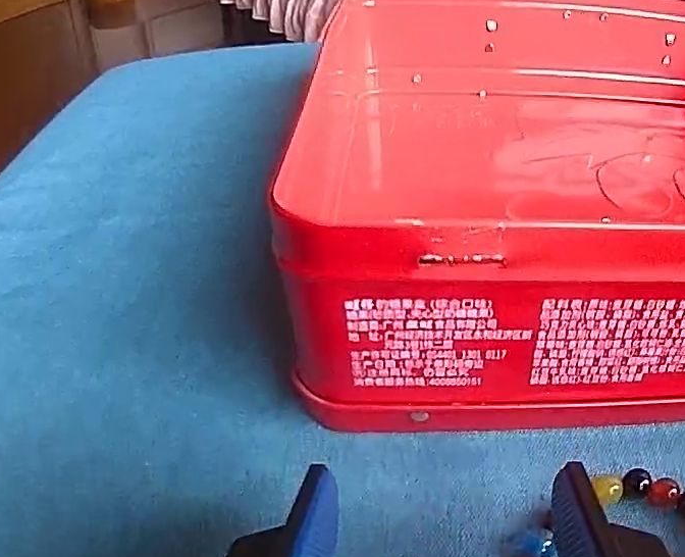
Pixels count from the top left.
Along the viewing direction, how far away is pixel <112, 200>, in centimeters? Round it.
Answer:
The estimated depth of pixel <112, 200> from the camera is 28cm.
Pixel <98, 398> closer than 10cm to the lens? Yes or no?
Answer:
no
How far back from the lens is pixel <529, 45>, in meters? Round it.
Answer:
From where the picture was taken, pixel <529, 45> is about 0.31m away.
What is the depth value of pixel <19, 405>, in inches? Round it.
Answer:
The distance between the lens and pixel <19, 405> is 7in.
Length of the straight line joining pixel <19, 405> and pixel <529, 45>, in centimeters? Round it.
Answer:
Straight-line distance, pixel <19, 405> to pixel <529, 45>: 29cm.
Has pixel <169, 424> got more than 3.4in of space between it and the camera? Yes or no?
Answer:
yes
